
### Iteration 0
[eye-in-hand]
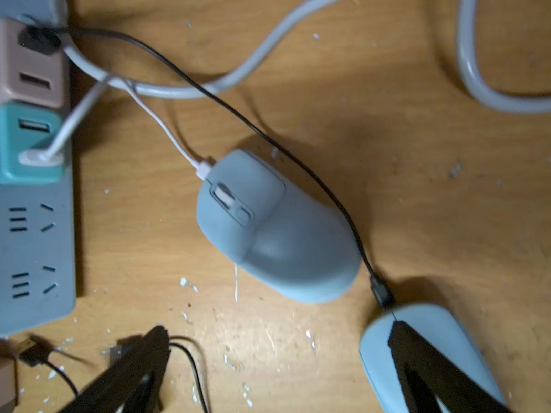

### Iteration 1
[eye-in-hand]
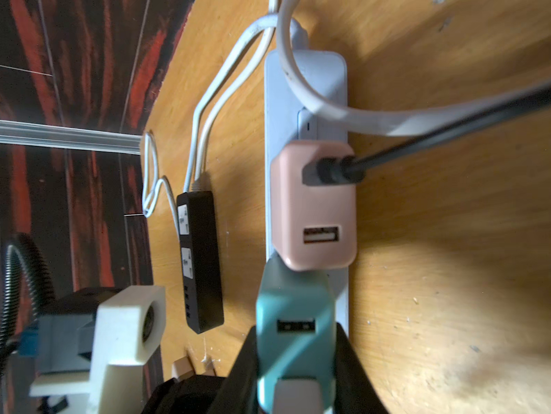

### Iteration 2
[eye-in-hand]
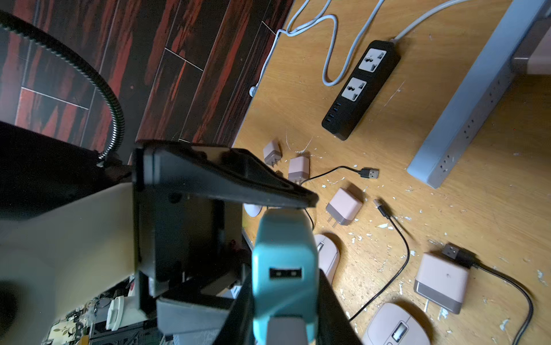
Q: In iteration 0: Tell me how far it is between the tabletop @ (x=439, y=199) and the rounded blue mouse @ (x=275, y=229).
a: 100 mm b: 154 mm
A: a
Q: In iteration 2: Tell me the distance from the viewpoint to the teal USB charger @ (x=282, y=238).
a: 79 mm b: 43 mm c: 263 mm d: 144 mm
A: a
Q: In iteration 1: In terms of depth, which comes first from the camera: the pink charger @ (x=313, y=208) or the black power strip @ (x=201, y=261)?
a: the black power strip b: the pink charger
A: b
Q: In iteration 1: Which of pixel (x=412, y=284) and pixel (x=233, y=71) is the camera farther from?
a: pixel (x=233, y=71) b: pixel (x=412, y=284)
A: a
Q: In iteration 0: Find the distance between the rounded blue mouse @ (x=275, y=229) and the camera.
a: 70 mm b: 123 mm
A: b
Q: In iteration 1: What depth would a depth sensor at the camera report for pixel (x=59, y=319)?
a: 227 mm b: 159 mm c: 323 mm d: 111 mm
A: d
